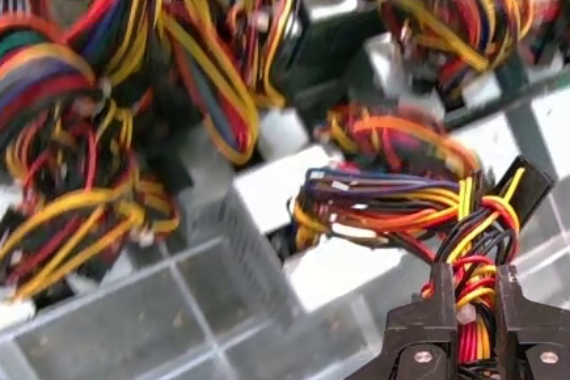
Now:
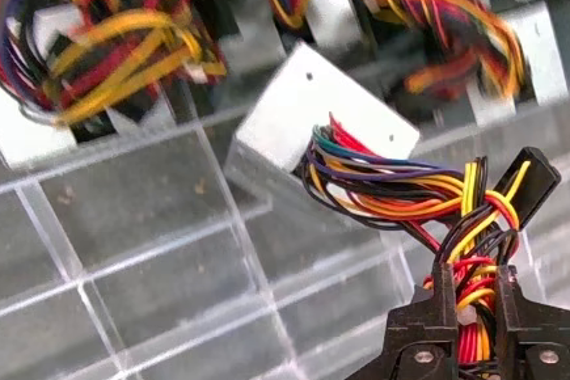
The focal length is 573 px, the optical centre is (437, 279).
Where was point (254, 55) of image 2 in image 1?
[211, 192]
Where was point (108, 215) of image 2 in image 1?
[84, 361]
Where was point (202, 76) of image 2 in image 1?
[150, 239]
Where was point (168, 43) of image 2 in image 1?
[111, 217]
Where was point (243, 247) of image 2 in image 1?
[226, 374]
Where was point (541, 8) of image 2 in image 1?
[497, 114]
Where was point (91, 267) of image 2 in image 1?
out of view
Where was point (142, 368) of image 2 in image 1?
out of view
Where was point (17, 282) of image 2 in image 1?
out of view
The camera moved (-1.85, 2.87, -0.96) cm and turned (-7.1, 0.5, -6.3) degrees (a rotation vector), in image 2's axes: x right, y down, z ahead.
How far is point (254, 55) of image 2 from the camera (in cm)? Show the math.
Same point in image 1: (211, 192)
Lens distortion: small
With the camera's turn undone = (211, 192) rotated by (7.1, -0.5, 6.3) degrees = (214, 92)
Parallax in x = 214 − 254 = -40 px
Pixels from centre = 214 − 437 = -223 px
Depth = (focal length × move right − pixels from centre × move ahead) ÷ parallax = (573 × (-1.85) − (-223) × (-0.96)) ÷ (-40) = (-1060.05 − 214.08) ÷ (-40) = -1274.13 ÷ (-40) = 31.9 cm
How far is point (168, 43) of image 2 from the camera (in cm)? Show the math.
Same point in image 1: (111, 217)
Lens distortion: small
With the camera's turn undone = (111, 217) rotated by (7.1, -0.5, 6.3) degrees = (109, 106)
Parallax in y = 106 − 43 = 63 px
Pixels from centre = 106 − 279 = -173 px
Depth = (focal length × move down − pixels from centre × move ahead) ÷ parallax = (573 × 2.87 − (-173) × (-0.96)) ÷ 63 = (1644.51 − 166.08) ÷ 63 = 1478.43 ÷ 63 = 23.5 cm
